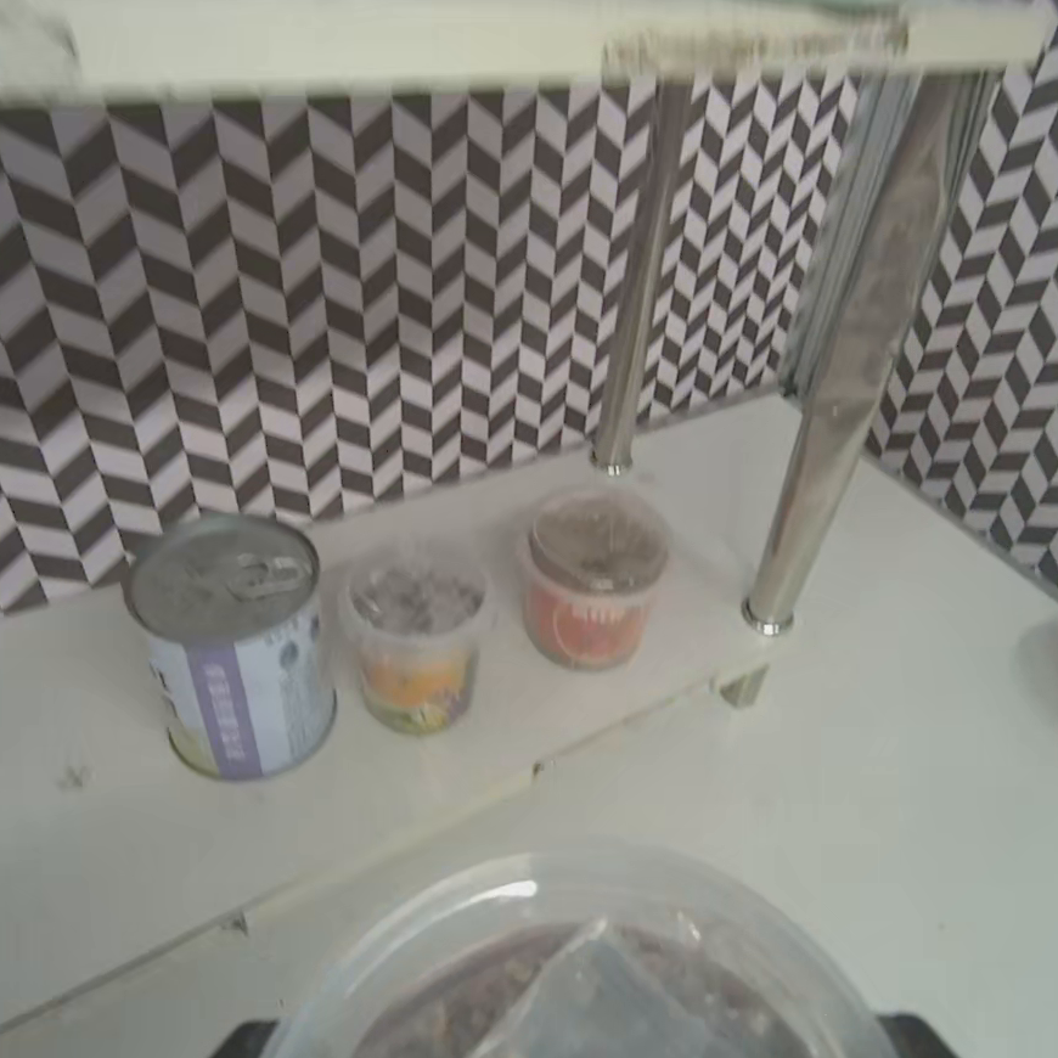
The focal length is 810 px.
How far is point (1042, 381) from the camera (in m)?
0.664
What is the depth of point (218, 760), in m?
0.351
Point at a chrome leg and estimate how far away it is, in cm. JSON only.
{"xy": [952, 100], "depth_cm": 29.9}
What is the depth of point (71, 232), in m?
0.411
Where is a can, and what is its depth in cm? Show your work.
Position in the image: (223, 586)
Edge pixels: (153, 672), (320, 618)
Size in pixels = sqrt((320 - 153)**2 + (672 - 618)**2) = 176 px
Physical size ~ 6.7 cm
Distance = focal length * physical size / size in pixels = 810 * 6.7 / 176 = 30.8 cm
